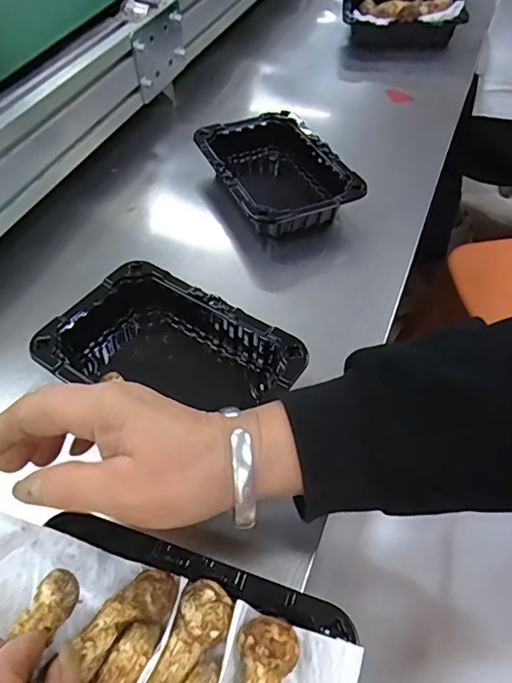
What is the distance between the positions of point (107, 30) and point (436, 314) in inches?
32.52

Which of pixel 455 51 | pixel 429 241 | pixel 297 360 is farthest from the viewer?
pixel 429 241

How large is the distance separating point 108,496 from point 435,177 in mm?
476

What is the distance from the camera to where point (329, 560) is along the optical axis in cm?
37.1

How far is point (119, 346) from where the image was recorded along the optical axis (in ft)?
1.39

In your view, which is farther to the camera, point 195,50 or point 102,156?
point 195,50

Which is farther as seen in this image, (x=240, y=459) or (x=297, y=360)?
(x=297, y=360)

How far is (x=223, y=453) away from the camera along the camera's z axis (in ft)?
0.80

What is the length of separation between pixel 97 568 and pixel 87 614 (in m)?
0.02

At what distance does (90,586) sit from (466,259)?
0.68 metres

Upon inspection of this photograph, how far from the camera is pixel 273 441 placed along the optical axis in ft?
0.83

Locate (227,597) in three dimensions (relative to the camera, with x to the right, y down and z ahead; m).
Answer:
(-0.015, 0.137, 0.270)

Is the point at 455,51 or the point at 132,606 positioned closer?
the point at 132,606

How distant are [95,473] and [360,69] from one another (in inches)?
29.14

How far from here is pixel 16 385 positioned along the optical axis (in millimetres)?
411

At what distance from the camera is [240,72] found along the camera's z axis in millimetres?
803

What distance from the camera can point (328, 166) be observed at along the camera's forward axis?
539mm

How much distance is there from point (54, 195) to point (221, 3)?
50.9 centimetres

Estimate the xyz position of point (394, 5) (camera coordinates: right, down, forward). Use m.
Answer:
(0.215, -0.521, 0.785)

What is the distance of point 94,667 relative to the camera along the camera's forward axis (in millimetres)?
247

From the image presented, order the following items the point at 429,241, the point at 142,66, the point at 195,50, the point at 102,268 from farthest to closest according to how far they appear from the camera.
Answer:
the point at 429,241, the point at 195,50, the point at 142,66, the point at 102,268

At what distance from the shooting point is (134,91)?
0.59 m

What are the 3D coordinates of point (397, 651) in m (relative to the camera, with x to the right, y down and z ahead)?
(0.093, 0.203, 0.332)
